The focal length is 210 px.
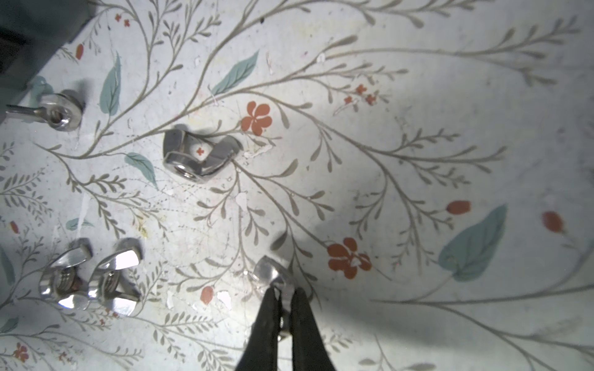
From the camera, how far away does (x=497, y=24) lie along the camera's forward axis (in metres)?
0.08

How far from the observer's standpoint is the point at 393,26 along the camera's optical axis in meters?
0.09

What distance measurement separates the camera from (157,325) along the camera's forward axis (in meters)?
0.13

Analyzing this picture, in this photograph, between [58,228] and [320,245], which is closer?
[320,245]

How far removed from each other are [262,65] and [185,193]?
0.07 meters

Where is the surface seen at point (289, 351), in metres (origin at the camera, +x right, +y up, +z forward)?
(0.001, -0.082, 0.108)

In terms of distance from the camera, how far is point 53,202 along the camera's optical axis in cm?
14.0

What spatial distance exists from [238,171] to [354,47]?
75 mm

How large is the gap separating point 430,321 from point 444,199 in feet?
0.17

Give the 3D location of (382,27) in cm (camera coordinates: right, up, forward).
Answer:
(4.0, 6.0, 8.6)

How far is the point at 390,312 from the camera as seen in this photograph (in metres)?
0.10

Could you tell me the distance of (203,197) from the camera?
113 mm

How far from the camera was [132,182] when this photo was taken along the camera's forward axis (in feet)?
0.40

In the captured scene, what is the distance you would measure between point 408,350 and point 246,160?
112mm

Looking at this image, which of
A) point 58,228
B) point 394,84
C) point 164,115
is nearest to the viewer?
point 394,84

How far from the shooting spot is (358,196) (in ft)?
0.31
